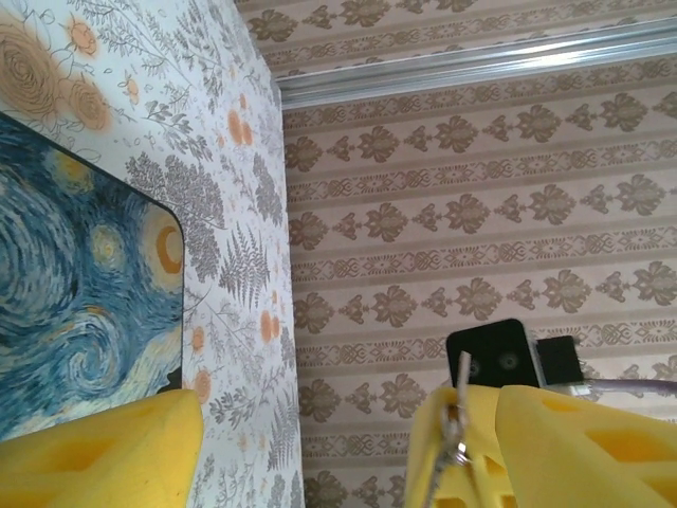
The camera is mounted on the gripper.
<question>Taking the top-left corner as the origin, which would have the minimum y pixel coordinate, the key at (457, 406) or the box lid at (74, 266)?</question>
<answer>the box lid</answer>
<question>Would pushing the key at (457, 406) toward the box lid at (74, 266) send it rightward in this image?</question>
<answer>no</answer>
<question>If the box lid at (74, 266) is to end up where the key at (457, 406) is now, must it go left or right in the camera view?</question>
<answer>right</answer>
